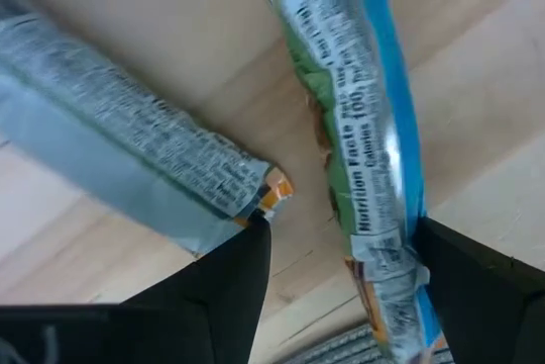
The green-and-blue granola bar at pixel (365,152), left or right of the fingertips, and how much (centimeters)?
0.1cm right
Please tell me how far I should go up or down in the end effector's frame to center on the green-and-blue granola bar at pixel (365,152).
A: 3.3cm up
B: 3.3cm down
A
